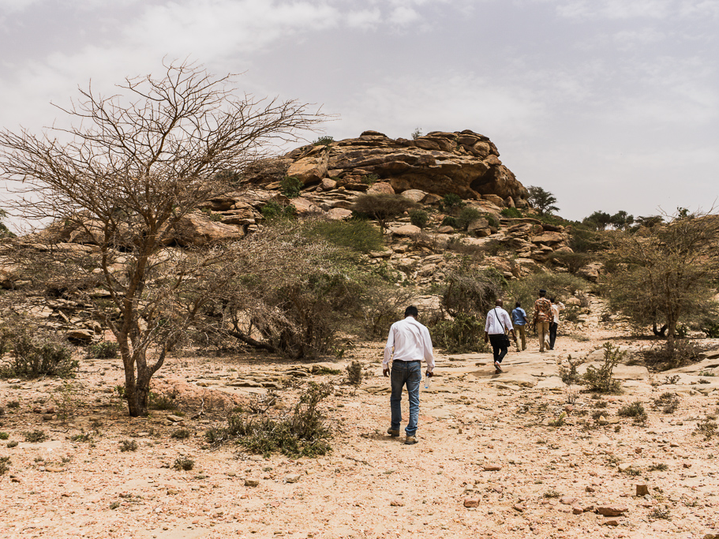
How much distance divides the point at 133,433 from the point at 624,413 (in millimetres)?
5838

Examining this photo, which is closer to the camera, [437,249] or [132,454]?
[132,454]

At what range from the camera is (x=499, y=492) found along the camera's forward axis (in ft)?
14.2

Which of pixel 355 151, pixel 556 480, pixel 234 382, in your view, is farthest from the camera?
pixel 355 151

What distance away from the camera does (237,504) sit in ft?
13.0

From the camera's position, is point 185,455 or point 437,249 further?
point 437,249

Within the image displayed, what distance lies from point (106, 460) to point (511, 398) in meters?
5.69

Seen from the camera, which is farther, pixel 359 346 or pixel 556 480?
pixel 359 346

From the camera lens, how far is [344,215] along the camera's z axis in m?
36.1

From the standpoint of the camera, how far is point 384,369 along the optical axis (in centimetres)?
610

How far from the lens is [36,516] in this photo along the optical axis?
349 cm

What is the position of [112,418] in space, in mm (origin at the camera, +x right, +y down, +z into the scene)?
(-2946, 1778, 6161)

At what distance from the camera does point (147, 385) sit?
630cm

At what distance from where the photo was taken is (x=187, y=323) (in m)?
5.99

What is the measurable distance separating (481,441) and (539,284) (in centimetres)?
2010

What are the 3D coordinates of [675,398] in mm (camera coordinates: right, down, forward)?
(4401, 1787, 7141)

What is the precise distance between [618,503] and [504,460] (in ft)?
4.67

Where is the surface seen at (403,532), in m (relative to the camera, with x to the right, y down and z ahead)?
(0.31, 1.84, 3.61)

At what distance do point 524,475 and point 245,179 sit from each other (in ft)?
14.8

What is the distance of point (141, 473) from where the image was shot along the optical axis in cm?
450

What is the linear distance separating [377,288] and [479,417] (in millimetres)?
7411

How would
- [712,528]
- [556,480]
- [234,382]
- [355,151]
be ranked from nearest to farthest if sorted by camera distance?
[712,528], [556,480], [234,382], [355,151]

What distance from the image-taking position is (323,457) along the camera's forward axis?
5.28 m
